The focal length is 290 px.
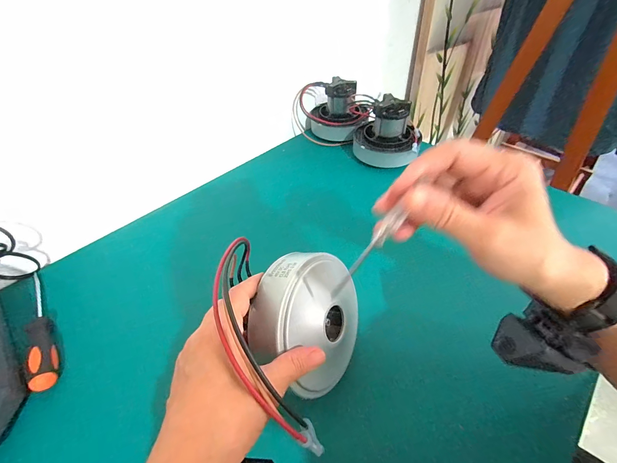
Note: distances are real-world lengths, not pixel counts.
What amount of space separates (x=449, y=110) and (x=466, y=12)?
0.957ft

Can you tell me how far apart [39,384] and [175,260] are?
0.752ft

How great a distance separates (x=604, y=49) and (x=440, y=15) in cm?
37.3

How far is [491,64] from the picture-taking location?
2.975ft

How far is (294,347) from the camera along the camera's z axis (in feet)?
0.735

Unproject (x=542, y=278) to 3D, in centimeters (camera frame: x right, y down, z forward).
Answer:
(14.0, 2.8, 17.3)

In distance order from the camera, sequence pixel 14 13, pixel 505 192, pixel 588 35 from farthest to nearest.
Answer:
pixel 588 35, pixel 14 13, pixel 505 192

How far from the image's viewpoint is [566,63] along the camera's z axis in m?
0.714

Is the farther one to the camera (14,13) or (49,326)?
(14,13)

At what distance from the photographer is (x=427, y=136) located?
104.5 cm

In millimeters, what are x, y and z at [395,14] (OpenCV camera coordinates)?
(217, -538, 717)

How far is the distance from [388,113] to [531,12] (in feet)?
1.870

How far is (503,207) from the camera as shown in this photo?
17.4 cm

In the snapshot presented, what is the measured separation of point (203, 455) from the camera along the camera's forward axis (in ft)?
0.469

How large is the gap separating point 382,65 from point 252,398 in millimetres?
847

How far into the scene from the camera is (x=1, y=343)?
313 millimetres

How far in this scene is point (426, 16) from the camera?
777 millimetres

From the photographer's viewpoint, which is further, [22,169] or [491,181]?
[22,169]

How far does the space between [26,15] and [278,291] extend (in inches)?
23.40

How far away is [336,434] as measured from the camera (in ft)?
0.912

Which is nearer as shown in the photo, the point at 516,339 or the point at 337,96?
the point at 516,339

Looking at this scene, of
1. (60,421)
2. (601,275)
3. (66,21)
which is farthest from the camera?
(66,21)

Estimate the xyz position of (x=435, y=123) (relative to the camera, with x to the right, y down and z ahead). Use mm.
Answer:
(457, -389, 1035)
